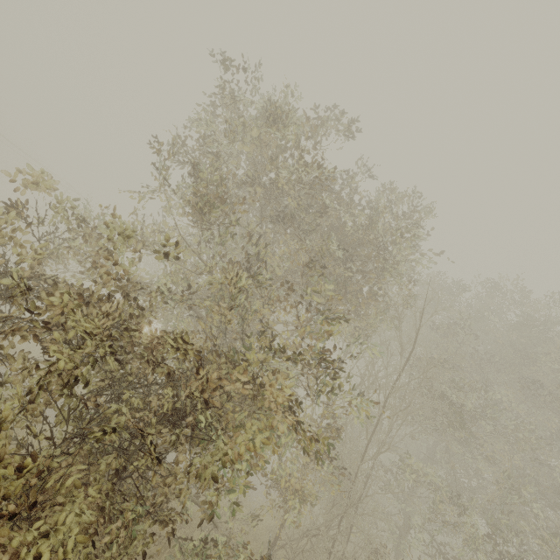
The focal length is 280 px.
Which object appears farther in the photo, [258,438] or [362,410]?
[362,410]

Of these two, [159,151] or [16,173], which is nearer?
[16,173]

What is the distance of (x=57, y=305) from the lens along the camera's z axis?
128 inches

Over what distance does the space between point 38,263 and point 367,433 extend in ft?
29.7

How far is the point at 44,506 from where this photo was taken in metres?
2.97

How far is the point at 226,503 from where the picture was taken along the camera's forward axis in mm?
11984

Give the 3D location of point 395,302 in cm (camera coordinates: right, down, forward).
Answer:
(334, 65, 813)

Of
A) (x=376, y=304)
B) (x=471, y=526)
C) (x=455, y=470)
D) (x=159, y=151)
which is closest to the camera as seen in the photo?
(x=159, y=151)

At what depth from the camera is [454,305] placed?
16641 mm

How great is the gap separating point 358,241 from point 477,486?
13124 millimetres

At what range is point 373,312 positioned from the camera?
26.8 feet

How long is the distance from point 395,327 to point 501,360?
8179 millimetres

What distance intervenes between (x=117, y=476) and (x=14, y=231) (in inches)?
138

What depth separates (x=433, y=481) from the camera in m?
10.4

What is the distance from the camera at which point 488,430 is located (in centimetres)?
1012

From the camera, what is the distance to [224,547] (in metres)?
5.76

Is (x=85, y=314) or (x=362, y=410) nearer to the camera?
(x=85, y=314)

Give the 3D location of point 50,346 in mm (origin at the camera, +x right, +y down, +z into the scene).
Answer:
(-2099, 612, 2559)

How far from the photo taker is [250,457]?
4406 mm

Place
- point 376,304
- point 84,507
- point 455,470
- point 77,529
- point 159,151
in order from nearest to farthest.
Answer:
point 77,529, point 84,507, point 159,151, point 376,304, point 455,470

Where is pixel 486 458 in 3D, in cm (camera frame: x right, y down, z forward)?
(808, 695, 1093)

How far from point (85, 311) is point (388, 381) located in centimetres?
951
